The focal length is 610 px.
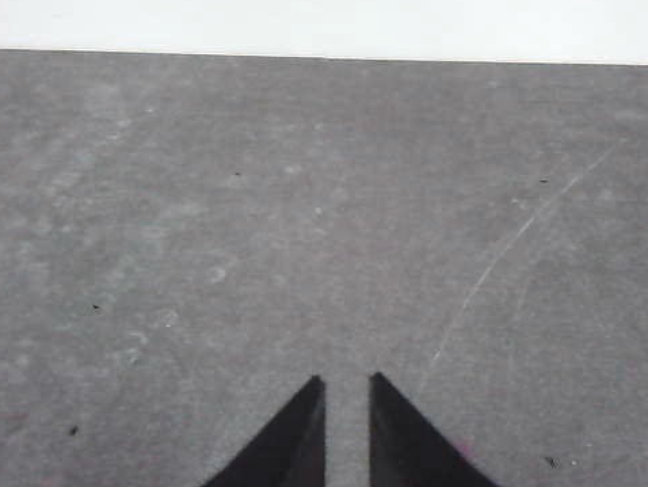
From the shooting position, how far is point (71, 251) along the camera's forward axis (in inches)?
14.69

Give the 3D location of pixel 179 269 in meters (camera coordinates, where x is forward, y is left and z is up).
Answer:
(0.359, 0.084, -0.015)

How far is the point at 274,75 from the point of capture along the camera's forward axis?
65.0cm

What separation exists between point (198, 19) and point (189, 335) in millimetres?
468

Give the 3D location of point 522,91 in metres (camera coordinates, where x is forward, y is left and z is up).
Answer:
(0.619, -0.202, 0.155)

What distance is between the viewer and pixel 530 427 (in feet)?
0.863

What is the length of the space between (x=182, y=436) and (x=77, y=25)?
0.574 metres

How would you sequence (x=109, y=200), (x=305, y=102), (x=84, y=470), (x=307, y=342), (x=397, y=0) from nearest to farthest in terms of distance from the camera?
(x=84, y=470)
(x=307, y=342)
(x=109, y=200)
(x=305, y=102)
(x=397, y=0)

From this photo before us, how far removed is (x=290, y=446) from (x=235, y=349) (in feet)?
0.709

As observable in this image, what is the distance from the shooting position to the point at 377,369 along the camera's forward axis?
0.956 feet

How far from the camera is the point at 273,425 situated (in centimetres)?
10.0

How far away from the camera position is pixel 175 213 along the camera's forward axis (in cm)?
41.2

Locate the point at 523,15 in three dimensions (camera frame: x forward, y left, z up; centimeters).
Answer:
(64.5, -21.2, 24.1)

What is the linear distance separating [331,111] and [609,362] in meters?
0.351

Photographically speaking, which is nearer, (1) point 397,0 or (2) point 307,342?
(2) point 307,342

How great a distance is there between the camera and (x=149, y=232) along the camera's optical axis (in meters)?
0.392

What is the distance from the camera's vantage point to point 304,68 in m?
0.673

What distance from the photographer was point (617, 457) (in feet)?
0.820

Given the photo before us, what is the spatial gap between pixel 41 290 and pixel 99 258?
0.039 meters

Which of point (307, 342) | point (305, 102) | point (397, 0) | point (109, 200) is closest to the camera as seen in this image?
point (307, 342)

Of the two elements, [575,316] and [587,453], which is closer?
[587,453]

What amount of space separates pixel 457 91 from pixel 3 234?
1.415ft

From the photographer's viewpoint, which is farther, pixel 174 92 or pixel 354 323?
pixel 174 92
